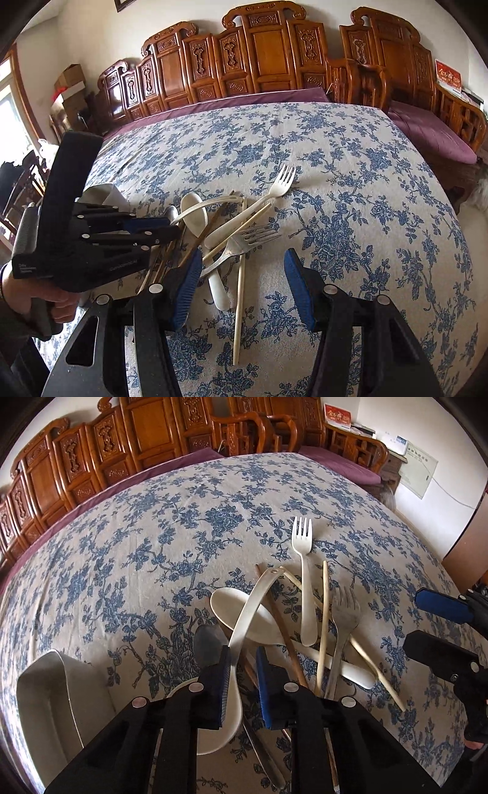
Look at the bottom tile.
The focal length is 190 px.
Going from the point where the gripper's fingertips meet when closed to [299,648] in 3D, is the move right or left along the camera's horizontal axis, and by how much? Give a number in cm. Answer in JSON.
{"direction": "right", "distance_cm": 4.4}

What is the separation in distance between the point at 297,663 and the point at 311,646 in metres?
0.020

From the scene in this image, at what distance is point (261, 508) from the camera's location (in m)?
0.245

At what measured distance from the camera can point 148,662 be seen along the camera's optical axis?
14.2 centimetres

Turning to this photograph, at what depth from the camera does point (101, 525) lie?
25.6 cm

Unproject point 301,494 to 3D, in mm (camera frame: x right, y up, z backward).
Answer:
(101, 189, -272)

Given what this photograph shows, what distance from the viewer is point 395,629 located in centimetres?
15.1

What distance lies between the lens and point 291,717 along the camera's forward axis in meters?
0.065

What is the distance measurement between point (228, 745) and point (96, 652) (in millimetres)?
153

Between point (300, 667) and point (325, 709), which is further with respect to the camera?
point (300, 667)

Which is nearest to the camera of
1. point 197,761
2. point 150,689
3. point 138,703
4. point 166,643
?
point 138,703

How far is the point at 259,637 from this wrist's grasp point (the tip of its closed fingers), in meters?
0.025

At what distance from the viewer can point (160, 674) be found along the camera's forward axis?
0.137 metres

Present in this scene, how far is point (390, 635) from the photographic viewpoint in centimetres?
14.8

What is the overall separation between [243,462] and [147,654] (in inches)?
17.91

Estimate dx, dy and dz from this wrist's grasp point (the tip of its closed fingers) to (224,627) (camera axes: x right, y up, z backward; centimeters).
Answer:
(-1.6, 1.6, -2.4)

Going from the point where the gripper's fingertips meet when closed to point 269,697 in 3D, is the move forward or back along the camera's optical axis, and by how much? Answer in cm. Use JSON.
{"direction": "back", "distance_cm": 5.5}

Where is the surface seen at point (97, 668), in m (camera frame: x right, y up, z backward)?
(-0.143, -0.062, -0.135)

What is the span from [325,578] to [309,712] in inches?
5.19

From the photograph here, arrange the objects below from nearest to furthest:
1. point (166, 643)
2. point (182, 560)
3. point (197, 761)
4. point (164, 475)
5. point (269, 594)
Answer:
point (197, 761) < point (166, 643) < point (269, 594) < point (182, 560) < point (164, 475)

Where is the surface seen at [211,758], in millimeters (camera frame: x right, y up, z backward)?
(-25, -115, -104)

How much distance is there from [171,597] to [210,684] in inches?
4.43

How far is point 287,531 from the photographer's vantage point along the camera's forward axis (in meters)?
0.219

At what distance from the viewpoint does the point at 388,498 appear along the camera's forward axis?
1.011 meters

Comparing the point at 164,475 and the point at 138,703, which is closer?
the point at 138,703

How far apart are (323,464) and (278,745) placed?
909 millimetres

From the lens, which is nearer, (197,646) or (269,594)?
(197,646)
